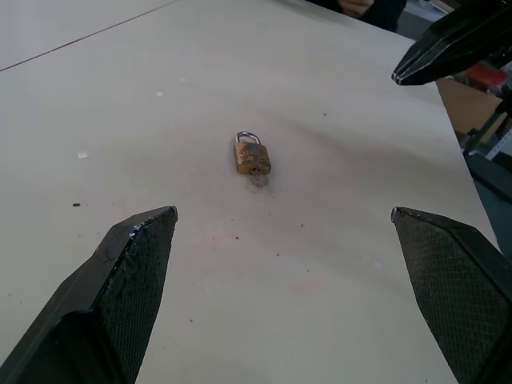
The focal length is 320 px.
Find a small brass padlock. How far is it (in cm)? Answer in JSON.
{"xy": [252, 156], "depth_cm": 21.9}
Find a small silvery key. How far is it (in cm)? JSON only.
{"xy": [259, 178], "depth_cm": 21.8}
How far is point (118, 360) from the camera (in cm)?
6.3
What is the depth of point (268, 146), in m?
0.247
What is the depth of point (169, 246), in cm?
9.8
